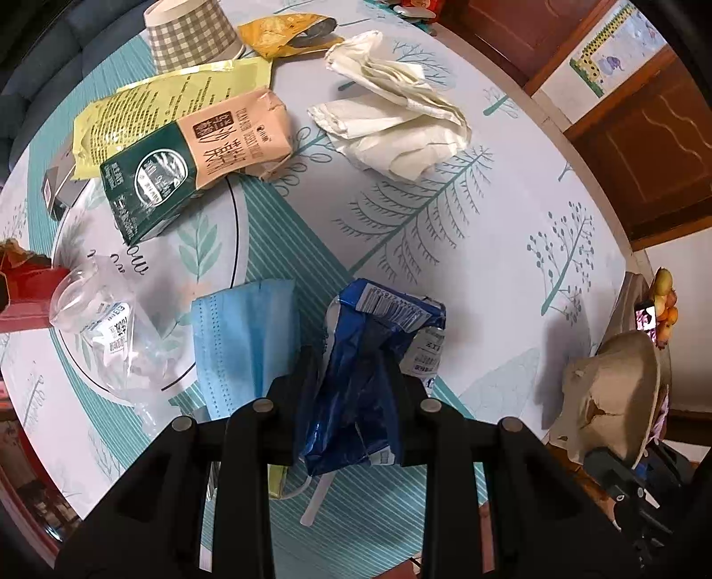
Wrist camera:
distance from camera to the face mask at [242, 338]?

4.7 inches

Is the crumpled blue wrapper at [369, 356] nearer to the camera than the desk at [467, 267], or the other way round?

the crumpled blue wrapper

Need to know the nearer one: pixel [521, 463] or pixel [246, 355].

pixel [521, 463]

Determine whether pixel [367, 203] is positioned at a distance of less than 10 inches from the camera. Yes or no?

yes

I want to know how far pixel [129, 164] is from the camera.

4.0 inches

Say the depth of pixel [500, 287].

6.3 inches

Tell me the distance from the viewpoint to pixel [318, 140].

6.4 inches

